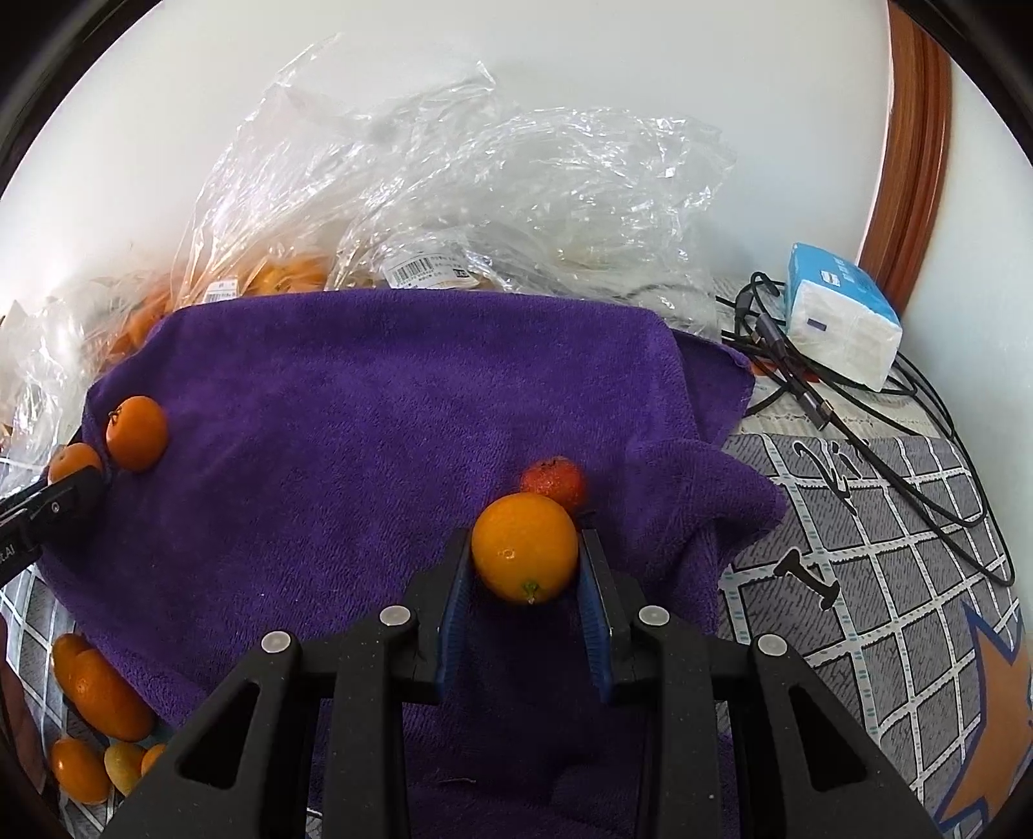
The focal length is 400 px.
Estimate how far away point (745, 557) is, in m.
0.128
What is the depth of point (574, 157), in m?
0.203
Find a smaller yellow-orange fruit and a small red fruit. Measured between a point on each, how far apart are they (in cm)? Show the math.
Smaller yellow-orange fruit: pixel (525, 554), depth ≈ 10.0 cm
Small red fruit: pixel (554, 481), depth ≈ 12.8 cm
Difference in the image plane ≈ 1.9 cm
Depth difference = 12.8 - 10.0 = 2.8 cm
Straight-line distance = sqrt(difference in the image plane^2 + depth difference^2) = sqrt(1.9^2 + 2.8^2) = 3.4 cm
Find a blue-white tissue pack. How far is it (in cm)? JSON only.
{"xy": [839, 317], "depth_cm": 19.6}
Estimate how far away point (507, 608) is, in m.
0.115
